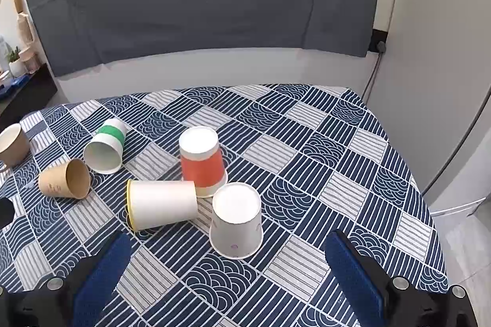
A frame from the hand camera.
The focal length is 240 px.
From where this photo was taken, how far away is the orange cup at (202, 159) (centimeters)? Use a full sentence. The depth of the orange cup at (202, 159) is 31 centimeters.
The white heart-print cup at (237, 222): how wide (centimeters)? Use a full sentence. The width across the white heart-print cup at (237, 222) works out to 5 centimeters.
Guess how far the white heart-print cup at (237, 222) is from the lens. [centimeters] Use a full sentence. The camera sees the white heart-print cup at (237, 222) at a depth of 24 centimeters.
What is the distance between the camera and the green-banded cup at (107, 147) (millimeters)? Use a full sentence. Looking through the camera, the green-banded cup at (107, 147) is about 383 millimeters away.
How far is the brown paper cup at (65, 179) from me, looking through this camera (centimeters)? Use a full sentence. The z-distance from the camera to the brown paper cup at (65, 179) is 32 centimeters.
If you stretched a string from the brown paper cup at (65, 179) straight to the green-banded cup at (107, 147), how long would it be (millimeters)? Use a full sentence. The distance of the brown paper cup at (65, 179) from the green-banded cup at (107, 147) is about 94 millimeters.
